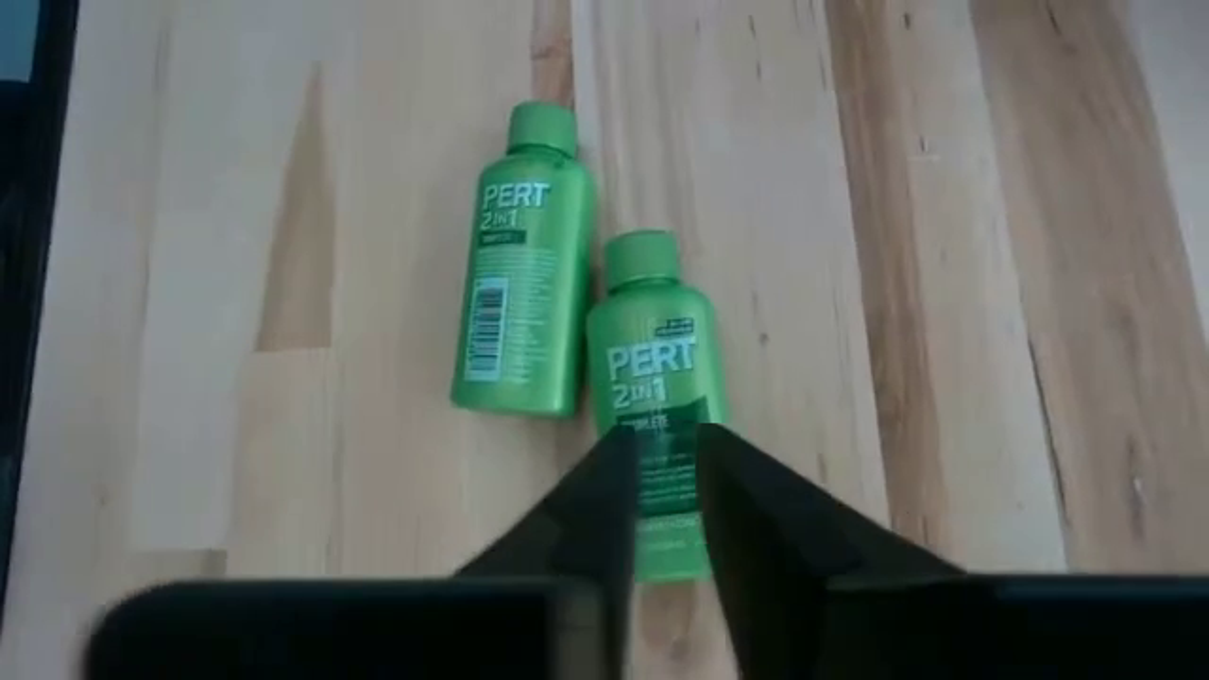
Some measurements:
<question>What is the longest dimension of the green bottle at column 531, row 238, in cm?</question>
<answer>9.7</answer>
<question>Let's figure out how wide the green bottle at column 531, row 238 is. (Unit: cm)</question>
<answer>3.5</answer>
